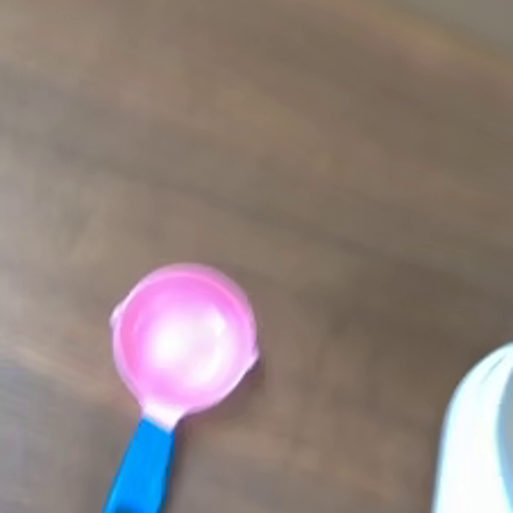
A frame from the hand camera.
Looking at the picture, what's the actual width of the pink scoop at (184, 328)?
[A] 42 millimeters
[B] 75 millimeters
B
